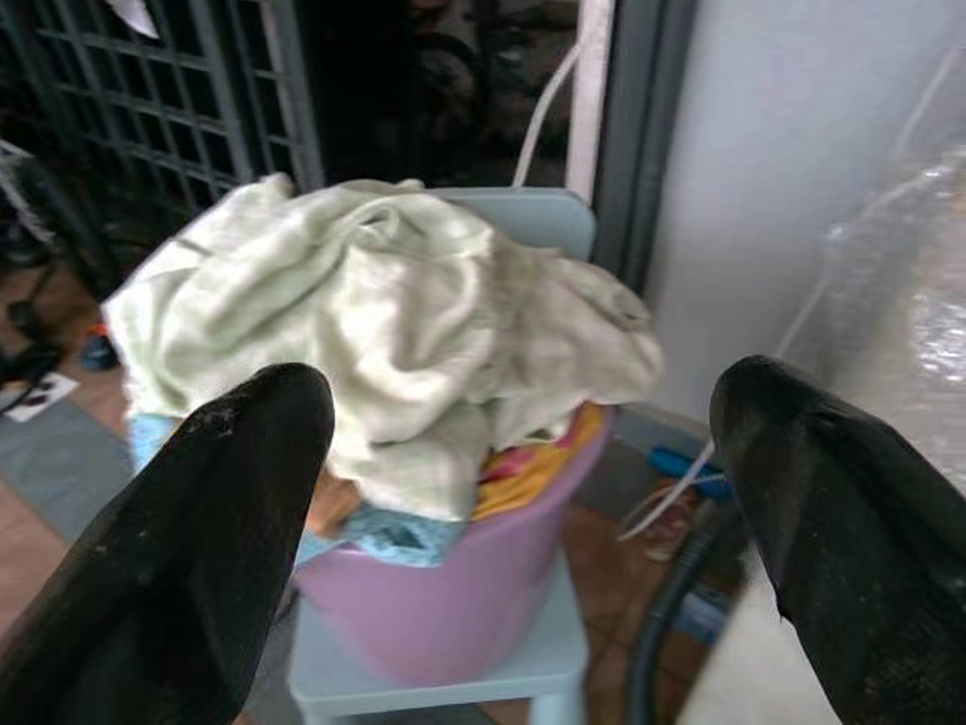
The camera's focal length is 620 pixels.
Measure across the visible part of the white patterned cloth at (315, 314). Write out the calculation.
Real span ≈ 28.9 cm
Opposite edges: (155, 254), (570, 410)
Span in the image = √((570 - 155)² + (410 - 254)²) = 443 px
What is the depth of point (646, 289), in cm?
101.9
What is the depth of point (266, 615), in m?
0.079
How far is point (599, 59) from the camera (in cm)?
90.2
